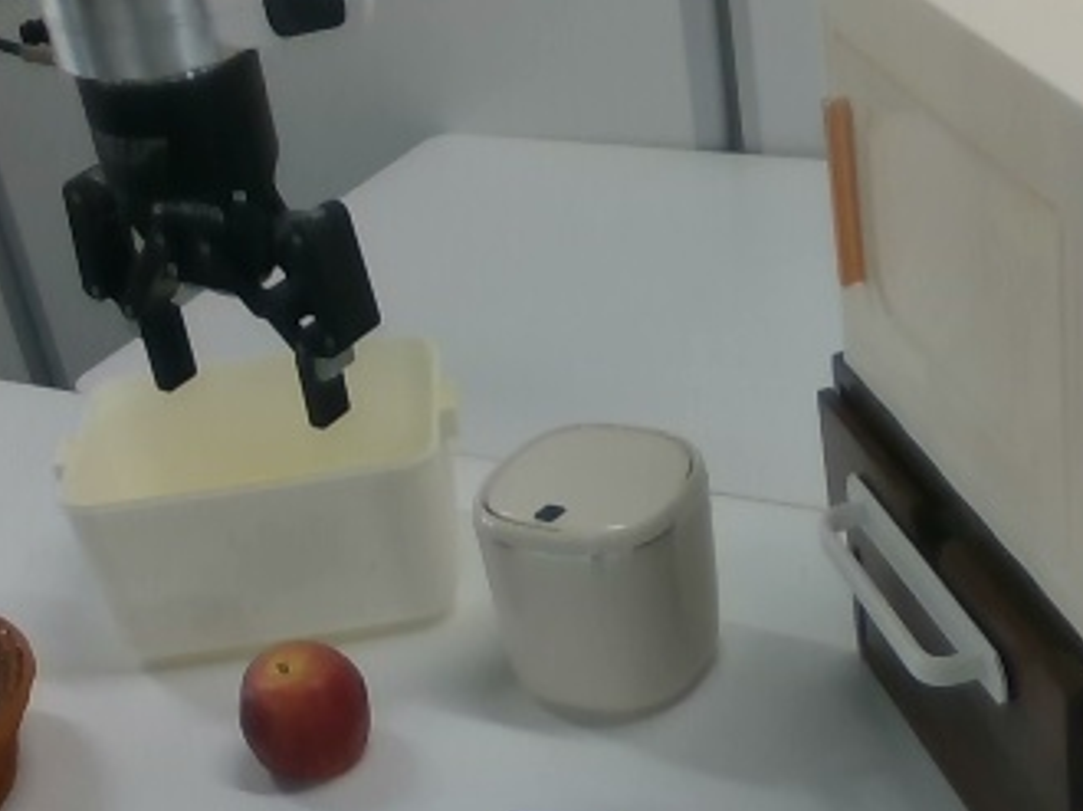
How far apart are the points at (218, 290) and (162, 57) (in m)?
0.119
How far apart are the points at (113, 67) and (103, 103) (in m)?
0.024
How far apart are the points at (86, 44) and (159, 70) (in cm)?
2.9
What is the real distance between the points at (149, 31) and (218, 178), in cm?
6.8
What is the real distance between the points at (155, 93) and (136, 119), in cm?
1.4
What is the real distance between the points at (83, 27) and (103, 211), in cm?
12.6
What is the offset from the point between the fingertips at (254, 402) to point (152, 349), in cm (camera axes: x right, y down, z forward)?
-4.7, -2.4, -0.1
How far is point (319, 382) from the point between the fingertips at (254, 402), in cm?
5.6
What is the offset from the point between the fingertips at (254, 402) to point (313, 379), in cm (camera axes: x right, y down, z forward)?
3.5, -0.6, -4.4
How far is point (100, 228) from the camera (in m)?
0.891
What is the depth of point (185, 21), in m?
0.776
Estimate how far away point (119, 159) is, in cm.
81.6
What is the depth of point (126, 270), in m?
0.919
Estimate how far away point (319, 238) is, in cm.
82.8
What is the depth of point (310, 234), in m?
0.823
